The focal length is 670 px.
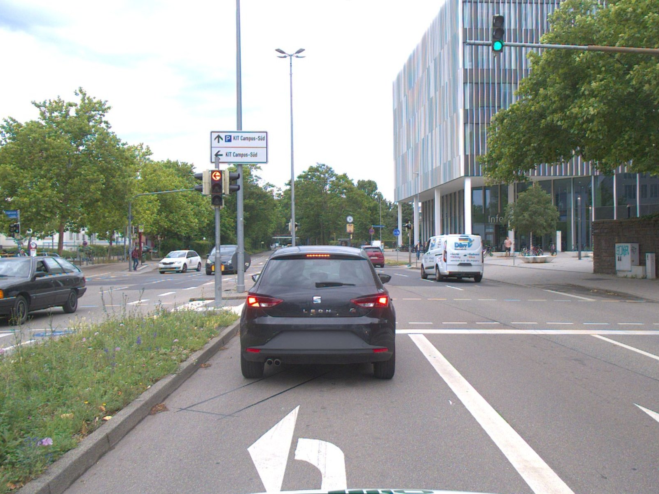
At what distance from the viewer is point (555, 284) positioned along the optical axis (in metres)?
25.2

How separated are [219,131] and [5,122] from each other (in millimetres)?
33881

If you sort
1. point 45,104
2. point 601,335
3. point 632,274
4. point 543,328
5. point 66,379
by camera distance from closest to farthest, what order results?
point 66,379 < point 601,335 < point 543,328 < point 632,274 < point 45,104

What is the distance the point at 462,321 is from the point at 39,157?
4122 cm

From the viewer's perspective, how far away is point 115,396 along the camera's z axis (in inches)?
230

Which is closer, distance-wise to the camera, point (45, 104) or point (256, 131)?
point (256, 131)

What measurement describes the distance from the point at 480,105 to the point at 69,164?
41.3 m

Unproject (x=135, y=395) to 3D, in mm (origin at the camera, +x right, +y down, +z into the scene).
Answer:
(-1655, 1207, 5716)

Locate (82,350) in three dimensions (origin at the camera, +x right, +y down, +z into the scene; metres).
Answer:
(-2.94, 1.18, 7.99)

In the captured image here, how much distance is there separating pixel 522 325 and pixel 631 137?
1066cm

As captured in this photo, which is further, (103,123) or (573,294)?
(103,123)

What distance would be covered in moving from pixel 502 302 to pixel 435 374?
10.2 meters

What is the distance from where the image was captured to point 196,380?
7301 millimetres

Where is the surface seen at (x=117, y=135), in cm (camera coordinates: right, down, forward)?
(-1550, -774, 4893)

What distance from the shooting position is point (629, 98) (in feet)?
69.0

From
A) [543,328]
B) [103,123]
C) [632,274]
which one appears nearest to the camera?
[543,328]

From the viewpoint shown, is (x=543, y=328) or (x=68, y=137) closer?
(x=543, y=328)

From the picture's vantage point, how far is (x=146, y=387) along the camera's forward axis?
633 cm

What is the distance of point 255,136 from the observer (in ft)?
66.2

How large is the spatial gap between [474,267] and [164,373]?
22264 mm

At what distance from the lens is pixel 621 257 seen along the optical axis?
27616 millimetres

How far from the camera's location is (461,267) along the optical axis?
1097 inches

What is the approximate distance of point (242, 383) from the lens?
717 cm
